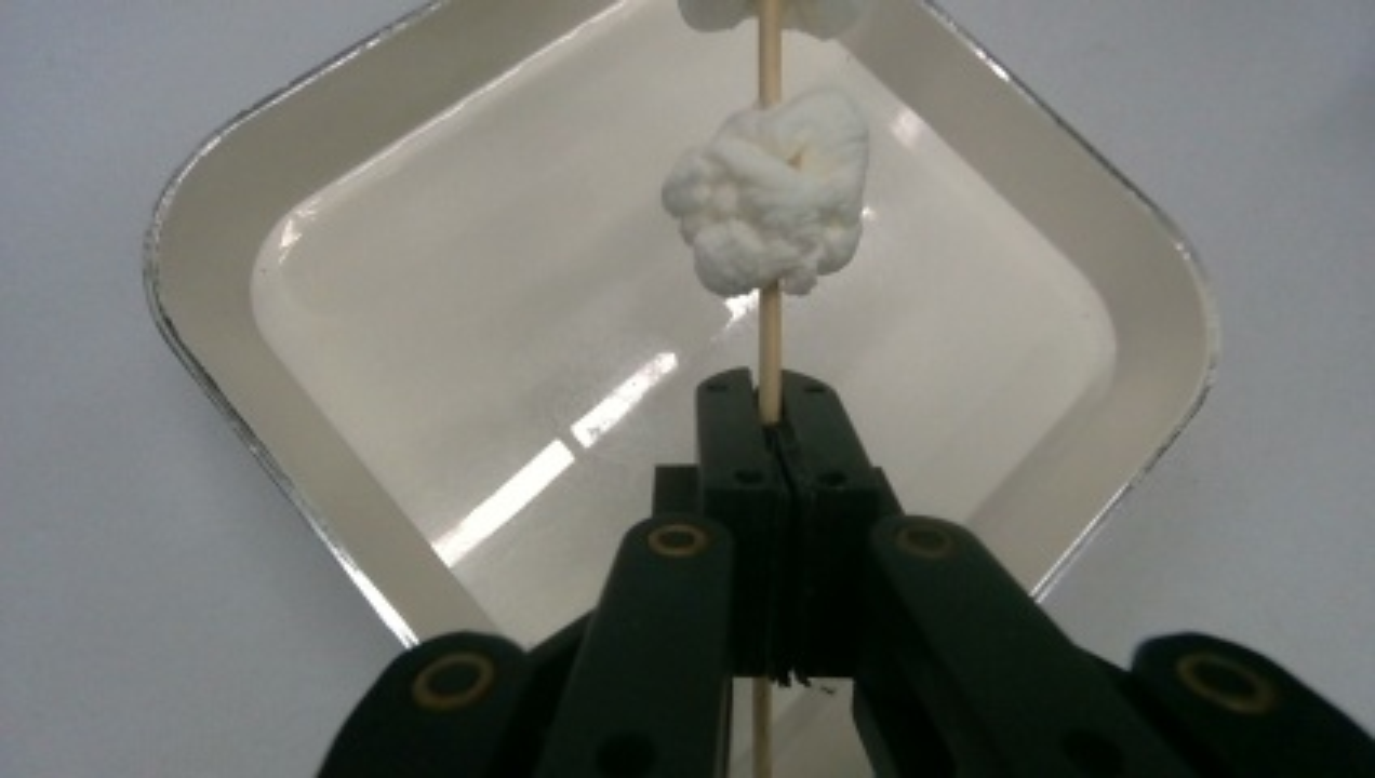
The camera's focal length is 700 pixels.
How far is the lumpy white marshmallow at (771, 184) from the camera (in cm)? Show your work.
Actual size ~ 2.4 cm
Endpoints: (748, 112), (805, 291)
Size in pixels = sqrt((805 - 748)**2 + (291 - 112)**2) = 188 px
Distance from the camera = focal length * actual size / size in pixels = 700 * 2.4 / 188 = 8.9 cm
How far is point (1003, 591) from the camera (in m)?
0.063
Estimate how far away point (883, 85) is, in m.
0.155
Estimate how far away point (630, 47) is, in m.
0.151
